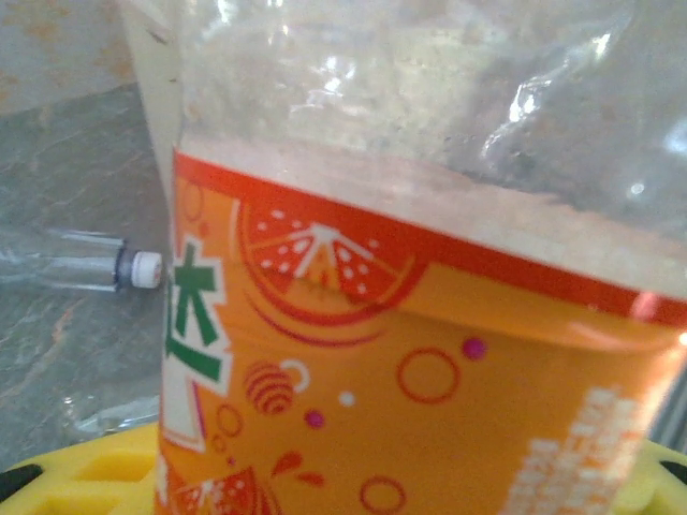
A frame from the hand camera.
what depth is the spot at pixel (113, 283) at
Use cm. Tell me briefly.

The camera is 35.4 centimeters from the spot at pixel (113, 283).

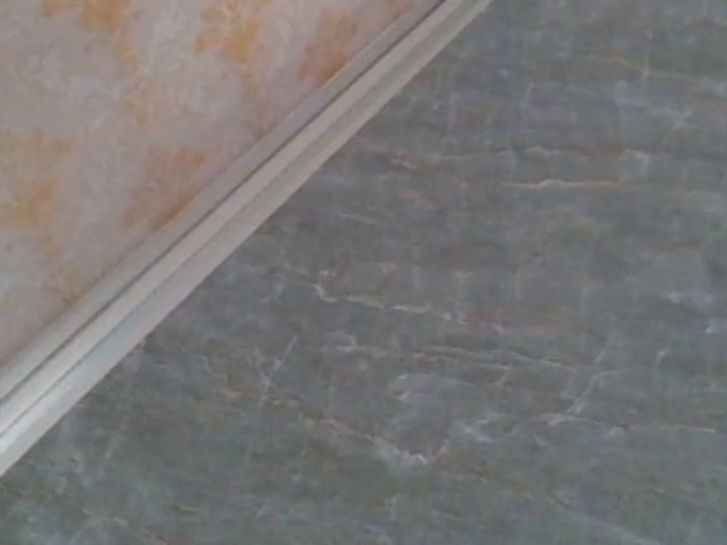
what depth is the spot at pixel (677, 270) at
Use cm. Tell me briefly.

The camera is 34.3 centimeters from the spot at pixel (677, 270).

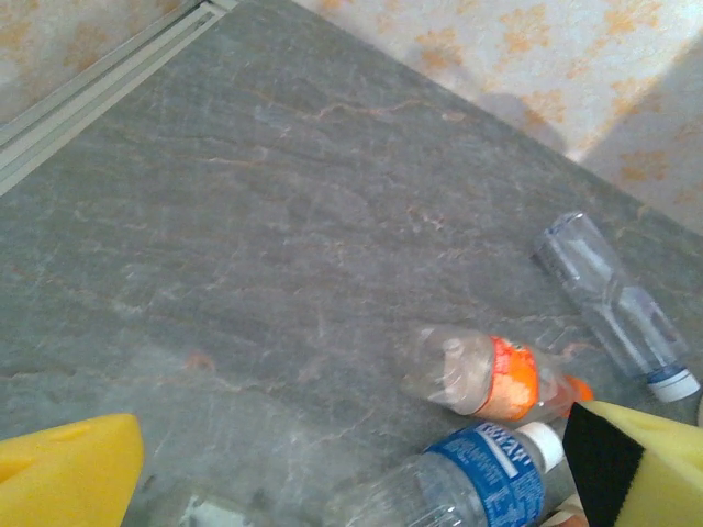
what depth is the orange-labelled bottle seen at (483, 373) at
Use cm. Tell me briefly.

The camera is 28.1 centimeters from the orange-labelled bottle seen at (483, 373).

